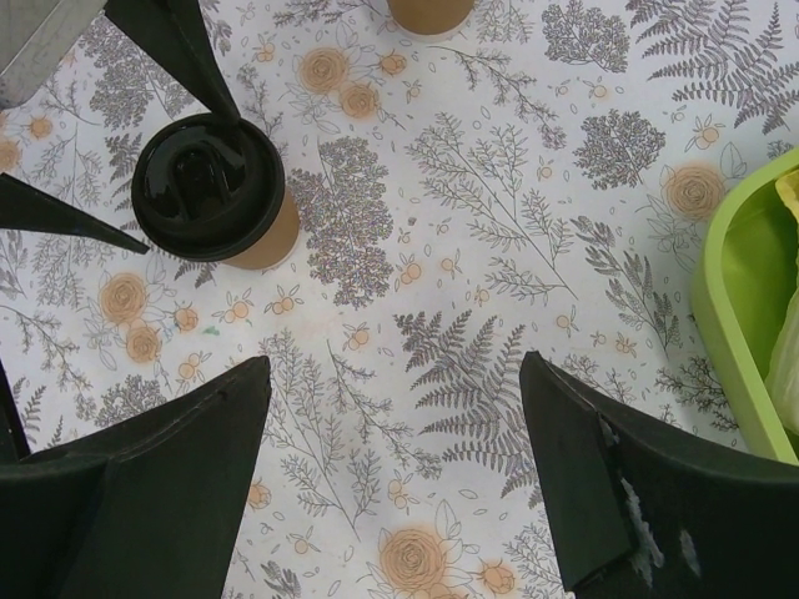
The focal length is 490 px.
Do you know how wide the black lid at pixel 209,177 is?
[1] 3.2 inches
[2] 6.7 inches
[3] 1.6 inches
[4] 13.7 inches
1
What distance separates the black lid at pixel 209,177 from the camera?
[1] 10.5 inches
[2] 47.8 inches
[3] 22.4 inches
1
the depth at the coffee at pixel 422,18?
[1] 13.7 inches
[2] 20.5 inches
1
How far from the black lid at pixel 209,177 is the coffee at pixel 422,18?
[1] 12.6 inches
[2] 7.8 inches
2
